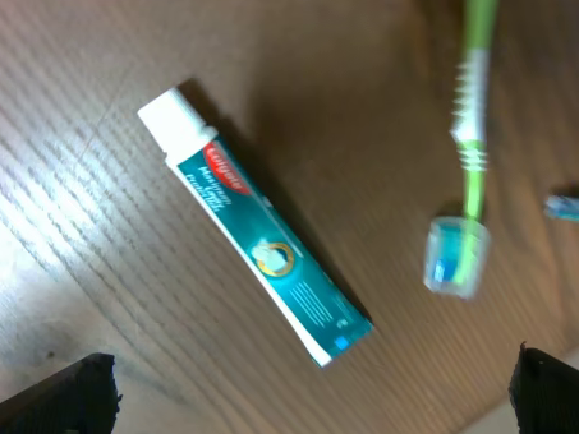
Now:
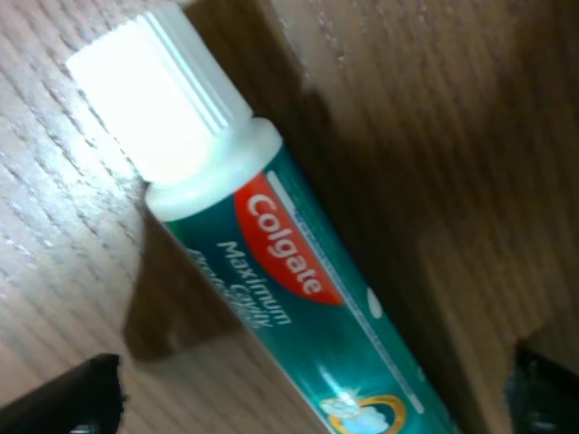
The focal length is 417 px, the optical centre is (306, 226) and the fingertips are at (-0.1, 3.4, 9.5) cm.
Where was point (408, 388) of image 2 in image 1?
[291, 242]
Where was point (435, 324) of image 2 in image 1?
[302, 220]
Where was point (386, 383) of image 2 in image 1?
[279, 236]
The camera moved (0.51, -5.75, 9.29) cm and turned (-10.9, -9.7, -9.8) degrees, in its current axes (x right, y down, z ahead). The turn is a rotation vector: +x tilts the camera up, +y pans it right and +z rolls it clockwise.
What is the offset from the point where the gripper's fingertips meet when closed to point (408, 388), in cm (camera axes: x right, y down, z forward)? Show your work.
Same point in image 1: (291, 242)
Lens distortion: small
Corrected for the turn = (291, 242) rotated by (10.9, 9.7, 9.8) degrees = (366, 165)
Disparity in y = 165 - 388 = -223 px
Pixels from centre = 165 - 226 = -61 px
Depth = (focal length × move down - pixels from centre × move ahead) / disparity = (417 × (-5.75) - (-61) × 9.29) / (-223) = (-2397.75 - (-566.69)) / (-223) = -1831.06 / (-223) = 8.2 cm
Right of the camera = (x - centre x) × depth / focal length = (408 - 306) × 8.2 / 417 = 2.0 cm
Down from the camera = (y - centre y) × depth / focal length = (388 - 226) × 8.2 / 417 = 3.2 cm
Offset = (right, down, depth) - fingertips = (2.0, 3.2, 8.2) - (-0.1, 3.4, 9.5) = (2.1, -0.2, -1.3) cm
Is that point where the fingertips would close? maybe
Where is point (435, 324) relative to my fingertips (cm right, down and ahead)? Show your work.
Same point in image 1: (302, 220)
Lens distortion: small
Corrected for the turn = (302, 220) rotated by (10.9, 9.7, 9.8) degrees = (382, 145)
Disparity in y = 145 - 324 = -179 px
Pixels from centre = 145 - 226 = -81 px
Depth = (focal length × move down - pixels from centre × move ahead) / disparity = (417 × (-5.75) - (-81) × 9.29) / (-179) = (-2397.75 - (-752.49)) / (-179) = -1645.26 / (-179) = 9.2 cm
Right of the camera = (x - centre x) × depth / focal length = (435 - 306) × 9.2 / 417 = 2.8 cm
Down from the camera = (y - centre y) × depth / focal length = (324 - 226) × 9.2 / 417 = 2.2 cm
Offset = (right, down, depth) - fingertips = (2.8, 2.2, 9.2) - (-0.1, 3.4, 9.5) = (2.9, -1.2, -0.3) cm
Is that point where the fingertips would close? maybe
